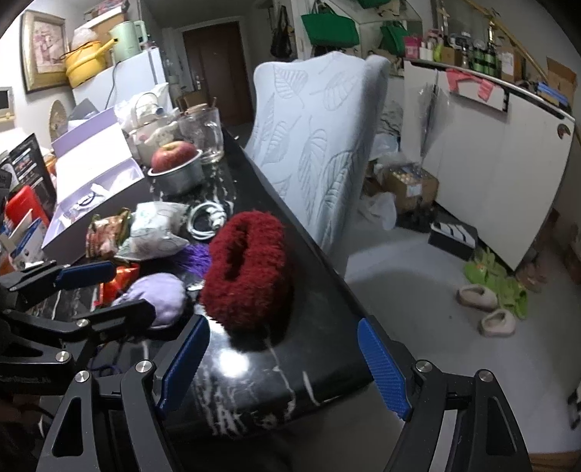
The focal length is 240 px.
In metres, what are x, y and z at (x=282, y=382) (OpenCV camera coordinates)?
(-0.005, 0.100, 0.139)

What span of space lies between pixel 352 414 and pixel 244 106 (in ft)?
13.704

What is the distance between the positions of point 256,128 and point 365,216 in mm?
1032

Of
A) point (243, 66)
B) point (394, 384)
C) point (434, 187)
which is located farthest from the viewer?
point (243, 66)

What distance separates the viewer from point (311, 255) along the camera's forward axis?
0.755ft

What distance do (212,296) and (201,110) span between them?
44.4 cm

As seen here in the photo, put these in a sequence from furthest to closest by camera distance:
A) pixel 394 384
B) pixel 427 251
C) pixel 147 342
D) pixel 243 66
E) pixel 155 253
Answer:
pixel 243 66 → pixel 427 251 → pixel 155 253 → pixel 147 342 → pixel 394 384

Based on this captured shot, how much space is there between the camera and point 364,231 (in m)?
1.349

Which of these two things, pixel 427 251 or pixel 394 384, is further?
pixel 427 251

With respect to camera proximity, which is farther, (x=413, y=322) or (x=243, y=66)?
(x=243, y=66)

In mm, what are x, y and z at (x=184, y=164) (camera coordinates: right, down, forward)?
(-157, -109, 317)

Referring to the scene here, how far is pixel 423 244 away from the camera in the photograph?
1224 mm

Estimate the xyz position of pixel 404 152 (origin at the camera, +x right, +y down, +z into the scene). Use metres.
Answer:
(0.840, -0.627, 1.523)

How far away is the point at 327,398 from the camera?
0.433 ft

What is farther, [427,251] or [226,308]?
[427,251]

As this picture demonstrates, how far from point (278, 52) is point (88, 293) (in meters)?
2.390

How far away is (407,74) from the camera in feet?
3.853

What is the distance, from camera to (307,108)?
0.427m

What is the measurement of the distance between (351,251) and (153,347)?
3.816ft

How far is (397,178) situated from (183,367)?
4.969 ft

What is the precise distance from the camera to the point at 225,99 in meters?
3.343

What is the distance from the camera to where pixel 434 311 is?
89.9cm

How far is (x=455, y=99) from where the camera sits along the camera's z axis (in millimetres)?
915
